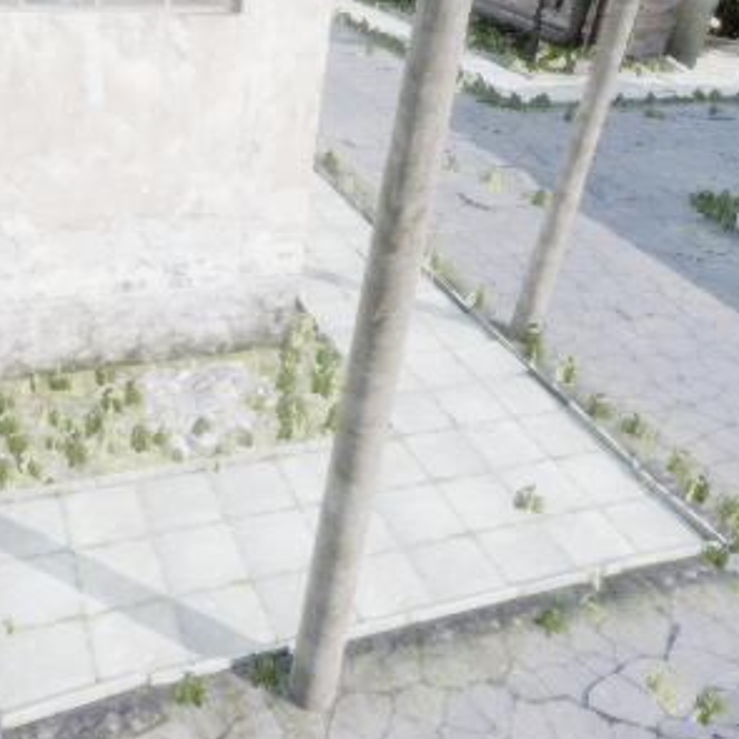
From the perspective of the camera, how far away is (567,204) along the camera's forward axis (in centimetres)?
1370

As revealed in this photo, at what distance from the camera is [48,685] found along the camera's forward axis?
7.86 meters

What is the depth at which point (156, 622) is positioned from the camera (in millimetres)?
8750

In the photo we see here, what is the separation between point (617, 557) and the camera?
36.0ft

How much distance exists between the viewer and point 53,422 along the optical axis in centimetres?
1105

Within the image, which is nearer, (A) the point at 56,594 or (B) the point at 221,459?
(A) the point at 56,594

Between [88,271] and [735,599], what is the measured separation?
31.3 ft

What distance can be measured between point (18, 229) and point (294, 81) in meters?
4.39

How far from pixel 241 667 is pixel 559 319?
32.5 feet

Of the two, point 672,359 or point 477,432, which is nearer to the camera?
point 477,432

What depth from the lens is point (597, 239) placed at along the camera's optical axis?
64.3ft

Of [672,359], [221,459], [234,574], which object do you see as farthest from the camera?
[672,359]

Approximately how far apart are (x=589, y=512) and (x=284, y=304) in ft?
18.3

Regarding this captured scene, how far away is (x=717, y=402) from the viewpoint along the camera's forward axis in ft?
47.5

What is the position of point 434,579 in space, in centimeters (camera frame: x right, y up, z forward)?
(70, -255, 1007)

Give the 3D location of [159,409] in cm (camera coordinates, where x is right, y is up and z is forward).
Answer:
(-324, -61, 1180)

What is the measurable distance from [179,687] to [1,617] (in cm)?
226

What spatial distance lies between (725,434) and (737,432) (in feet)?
0.83

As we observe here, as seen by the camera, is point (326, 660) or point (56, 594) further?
point (56, 594)

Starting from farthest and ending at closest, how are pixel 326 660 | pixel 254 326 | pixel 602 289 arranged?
1. pixel 602 289
2. pixel 254 326
3. pixel 326 660

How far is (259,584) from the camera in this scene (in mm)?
9469

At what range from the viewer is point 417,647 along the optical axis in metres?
9.19

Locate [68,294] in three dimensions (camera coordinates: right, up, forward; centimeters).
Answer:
(-453, 113, 1140)
